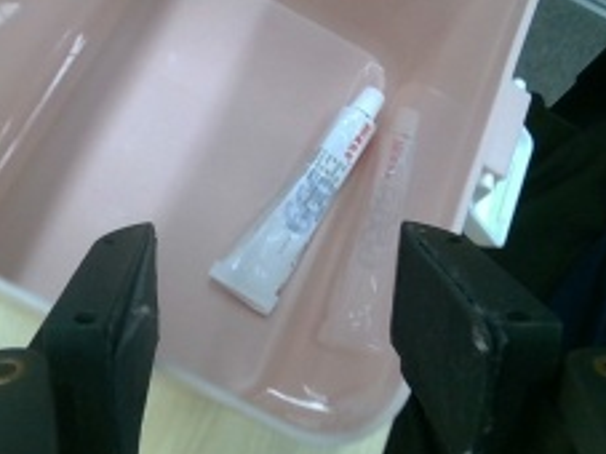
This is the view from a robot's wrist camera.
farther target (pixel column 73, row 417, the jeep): Not in the image
nearest to cam (pixel column 396, row 404|pixel column 572, row 46): Pixel column 396, row 404
